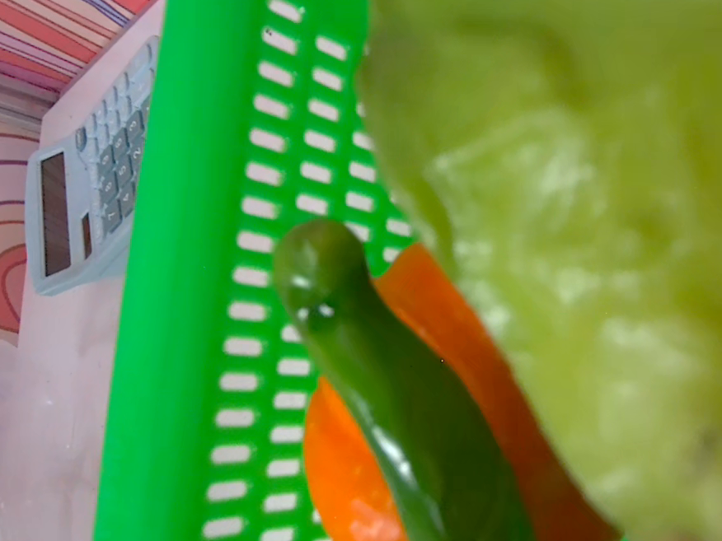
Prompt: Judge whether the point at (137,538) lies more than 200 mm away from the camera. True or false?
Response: false

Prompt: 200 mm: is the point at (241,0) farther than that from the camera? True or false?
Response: false

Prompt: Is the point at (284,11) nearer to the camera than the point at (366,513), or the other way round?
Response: the point at (366,513)

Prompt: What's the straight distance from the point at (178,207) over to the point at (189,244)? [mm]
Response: 8 mm

